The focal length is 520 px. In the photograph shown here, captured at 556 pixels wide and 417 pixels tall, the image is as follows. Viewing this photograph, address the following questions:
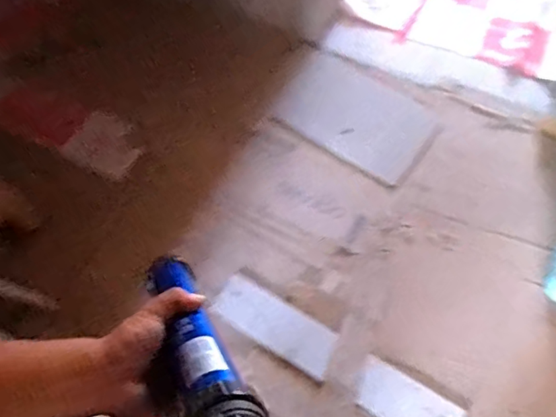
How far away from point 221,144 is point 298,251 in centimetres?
48.8

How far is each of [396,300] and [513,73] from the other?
1.211m

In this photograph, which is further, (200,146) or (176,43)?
(200,146)

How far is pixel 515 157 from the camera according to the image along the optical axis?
1983 millimetres

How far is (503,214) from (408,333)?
22.29 inches

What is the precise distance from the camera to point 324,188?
6.213 feet

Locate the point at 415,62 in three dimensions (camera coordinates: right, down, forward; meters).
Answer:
(0.598, -0.633, 2.256)

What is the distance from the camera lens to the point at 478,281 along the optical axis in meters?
1.700

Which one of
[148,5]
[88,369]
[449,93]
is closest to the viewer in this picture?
[88,369]

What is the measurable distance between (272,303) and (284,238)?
9.34 inches

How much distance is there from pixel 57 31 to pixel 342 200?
1.053 m

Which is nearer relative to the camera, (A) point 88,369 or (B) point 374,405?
(A) point 88,369

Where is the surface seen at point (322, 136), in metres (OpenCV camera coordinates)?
(0.171, -0.274, 1.987)

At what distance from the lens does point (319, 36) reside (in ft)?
7.193

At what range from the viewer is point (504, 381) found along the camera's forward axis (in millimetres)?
1563

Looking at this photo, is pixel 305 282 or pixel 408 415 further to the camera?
pixel 305 282

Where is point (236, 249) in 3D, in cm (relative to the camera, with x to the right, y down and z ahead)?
(-13.8, 13.6, 173.7)

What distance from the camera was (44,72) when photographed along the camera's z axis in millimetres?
1458

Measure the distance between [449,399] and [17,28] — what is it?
61.67 inches

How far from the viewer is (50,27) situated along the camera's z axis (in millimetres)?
1268

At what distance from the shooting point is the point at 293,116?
2.003 metres

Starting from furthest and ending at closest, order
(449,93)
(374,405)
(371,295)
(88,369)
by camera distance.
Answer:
(449,93) → (371,295) → (374,405) → (88,369)

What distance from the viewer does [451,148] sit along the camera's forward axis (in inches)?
78.55
